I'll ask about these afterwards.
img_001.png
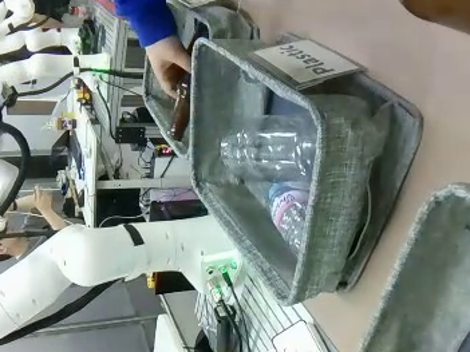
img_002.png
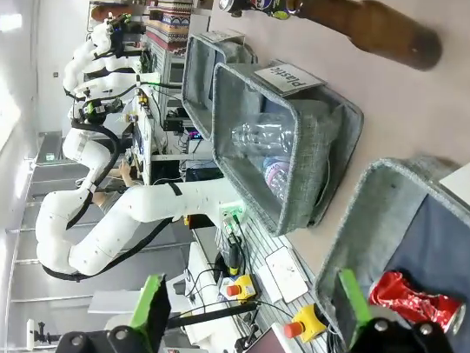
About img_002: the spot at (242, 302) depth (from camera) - 101 cm.
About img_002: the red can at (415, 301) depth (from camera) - 29 cm.
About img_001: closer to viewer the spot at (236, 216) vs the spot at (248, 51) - The spot at (248, 51).
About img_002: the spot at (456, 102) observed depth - 27 cm.
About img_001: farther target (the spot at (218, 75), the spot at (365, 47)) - The spot at (218, 75).
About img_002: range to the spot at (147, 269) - 348 cm.
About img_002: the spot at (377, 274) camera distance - 38 cm.
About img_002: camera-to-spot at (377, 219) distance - 37 cm.
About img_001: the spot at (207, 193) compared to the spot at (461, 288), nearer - The spot at (461, 288).
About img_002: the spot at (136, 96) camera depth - 273 cm.
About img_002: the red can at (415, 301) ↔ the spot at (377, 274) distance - 9 cm.
